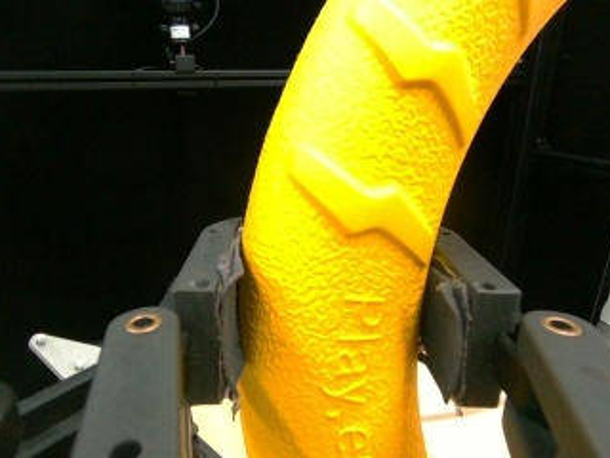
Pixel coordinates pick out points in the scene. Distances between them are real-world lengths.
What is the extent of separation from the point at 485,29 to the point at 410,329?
2.23 inches

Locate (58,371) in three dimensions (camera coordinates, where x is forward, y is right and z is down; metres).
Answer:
(0.221, -0.135, 0.078)

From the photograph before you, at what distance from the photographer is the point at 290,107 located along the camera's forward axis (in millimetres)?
79

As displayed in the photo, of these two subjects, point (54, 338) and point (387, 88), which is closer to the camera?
point (387, 88)

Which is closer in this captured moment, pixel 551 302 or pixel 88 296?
pixel 88 296

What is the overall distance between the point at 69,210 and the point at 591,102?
4.818 feet

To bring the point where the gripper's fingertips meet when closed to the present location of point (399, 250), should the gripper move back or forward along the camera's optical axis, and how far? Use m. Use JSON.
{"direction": "back", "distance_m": 0.034}

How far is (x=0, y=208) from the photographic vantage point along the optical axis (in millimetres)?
964

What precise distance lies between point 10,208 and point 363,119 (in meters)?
1.154

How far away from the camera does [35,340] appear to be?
237 mm

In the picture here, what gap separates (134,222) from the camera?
109.3cm

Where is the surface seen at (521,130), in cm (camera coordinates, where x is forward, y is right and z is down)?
(128.7, 66.2, -30.1)

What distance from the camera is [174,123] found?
1.060 m

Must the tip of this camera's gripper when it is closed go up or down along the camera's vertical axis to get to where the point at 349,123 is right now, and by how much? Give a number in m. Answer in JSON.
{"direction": "up", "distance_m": 0.025}

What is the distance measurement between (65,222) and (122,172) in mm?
191

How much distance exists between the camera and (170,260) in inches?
45.76

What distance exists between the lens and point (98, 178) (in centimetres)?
102.7

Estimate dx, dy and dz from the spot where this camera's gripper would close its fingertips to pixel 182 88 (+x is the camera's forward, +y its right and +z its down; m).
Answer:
(0.895, -0.308, -0.351)

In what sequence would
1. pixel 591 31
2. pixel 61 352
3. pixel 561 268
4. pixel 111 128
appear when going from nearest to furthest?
1. pixel 61 352
2. pixel 111 128
3. pixel 591 31
4. pixel 561 268

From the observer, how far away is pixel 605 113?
120.3cm

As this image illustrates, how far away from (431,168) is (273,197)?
3.0cm

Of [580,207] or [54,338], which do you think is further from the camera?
[580,207]

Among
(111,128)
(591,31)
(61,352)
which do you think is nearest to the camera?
(61,352)

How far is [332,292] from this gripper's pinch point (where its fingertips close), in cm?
3.5

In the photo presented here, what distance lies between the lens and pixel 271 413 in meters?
0.088

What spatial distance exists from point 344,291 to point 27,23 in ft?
3.644

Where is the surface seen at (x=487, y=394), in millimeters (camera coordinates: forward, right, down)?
(79, 34, 31)
